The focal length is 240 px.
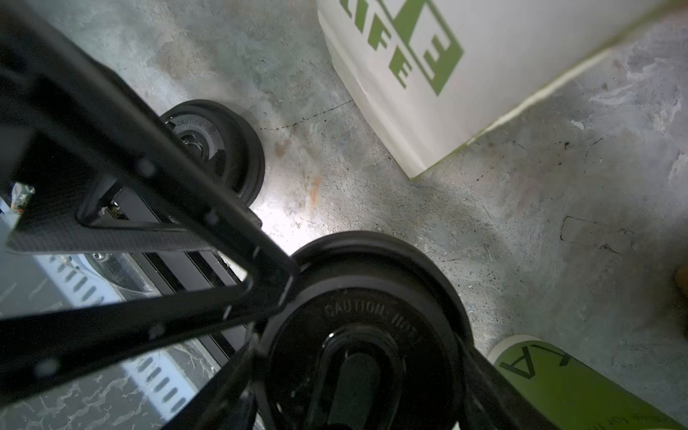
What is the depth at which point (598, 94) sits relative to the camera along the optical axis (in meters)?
0.188

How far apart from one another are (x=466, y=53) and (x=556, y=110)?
0.179 metres

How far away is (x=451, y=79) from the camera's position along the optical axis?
0.080 m

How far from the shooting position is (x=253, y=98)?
0.200m

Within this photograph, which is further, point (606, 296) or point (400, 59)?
point (606, 296)

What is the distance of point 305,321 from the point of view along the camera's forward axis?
0.261 ft

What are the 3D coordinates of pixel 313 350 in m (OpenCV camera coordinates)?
(-0.012, 0.043, 0.080)

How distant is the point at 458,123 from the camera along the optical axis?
0.091 meters

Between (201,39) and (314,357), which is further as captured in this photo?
(201,39)

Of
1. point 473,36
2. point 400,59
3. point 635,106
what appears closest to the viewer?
point 473,36

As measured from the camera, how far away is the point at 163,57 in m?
0.202

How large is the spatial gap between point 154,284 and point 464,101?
0.863ft

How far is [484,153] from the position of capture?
7.62 inches

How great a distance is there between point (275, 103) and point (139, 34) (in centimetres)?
12.8

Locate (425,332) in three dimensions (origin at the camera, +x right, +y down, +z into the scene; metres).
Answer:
(0.024, 0.036, 0.079)

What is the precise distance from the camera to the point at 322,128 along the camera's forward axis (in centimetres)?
19.9

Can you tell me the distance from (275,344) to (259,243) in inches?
1.49

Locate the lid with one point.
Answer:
[365,334]
